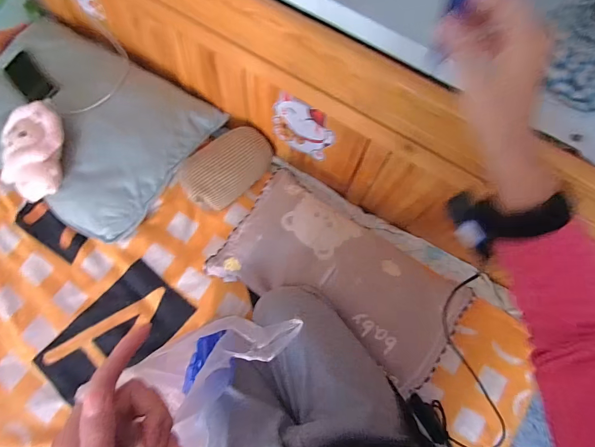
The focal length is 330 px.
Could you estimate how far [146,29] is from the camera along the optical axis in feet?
2.399

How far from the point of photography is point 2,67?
0.814 m

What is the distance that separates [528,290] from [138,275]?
0.746 m

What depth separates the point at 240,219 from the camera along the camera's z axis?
0.784 metres

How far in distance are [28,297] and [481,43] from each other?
94.3cm

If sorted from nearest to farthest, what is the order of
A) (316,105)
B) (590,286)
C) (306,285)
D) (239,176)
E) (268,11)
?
(590,286) < (268,11) < (316,105) < (306,285) < (239,176)

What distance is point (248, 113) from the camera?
0.766 metres

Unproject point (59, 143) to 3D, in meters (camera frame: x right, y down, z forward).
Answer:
(-0.511, -0.171, 0.695)

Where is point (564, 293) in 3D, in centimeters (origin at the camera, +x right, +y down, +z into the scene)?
(23.8, 6.3, 29.7)

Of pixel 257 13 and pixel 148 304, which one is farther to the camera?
pixel 148 304

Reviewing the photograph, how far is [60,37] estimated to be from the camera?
31.67 inches

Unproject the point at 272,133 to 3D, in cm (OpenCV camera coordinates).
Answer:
(-6.1, -21.5, 78.0)

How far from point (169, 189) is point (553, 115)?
743mm

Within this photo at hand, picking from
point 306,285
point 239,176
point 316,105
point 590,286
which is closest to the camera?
point 590,286

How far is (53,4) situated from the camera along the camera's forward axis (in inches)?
32.94

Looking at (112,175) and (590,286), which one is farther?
(112,175)

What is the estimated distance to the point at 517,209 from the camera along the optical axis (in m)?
0.299

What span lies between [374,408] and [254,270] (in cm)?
34.7

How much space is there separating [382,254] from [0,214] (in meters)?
0.906

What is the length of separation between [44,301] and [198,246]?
36.2cm

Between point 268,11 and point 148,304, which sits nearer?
point 268,11

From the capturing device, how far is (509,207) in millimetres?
301

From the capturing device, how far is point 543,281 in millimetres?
312
